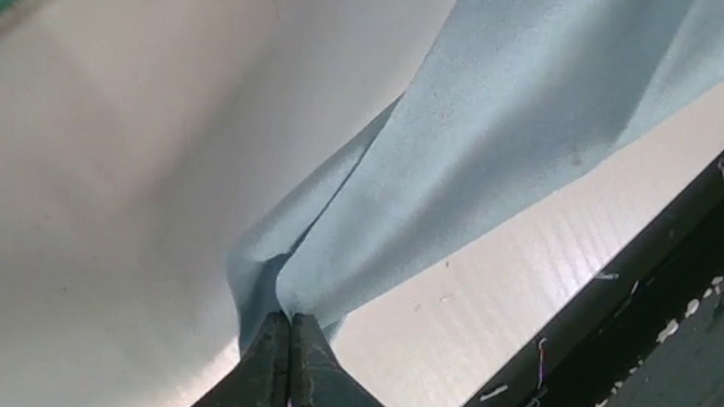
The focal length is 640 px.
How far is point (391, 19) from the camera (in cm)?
17.1
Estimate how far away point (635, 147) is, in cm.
21.5
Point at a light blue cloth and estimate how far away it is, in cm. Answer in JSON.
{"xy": [624, 2], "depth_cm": 14.1}
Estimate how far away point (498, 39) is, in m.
0.135
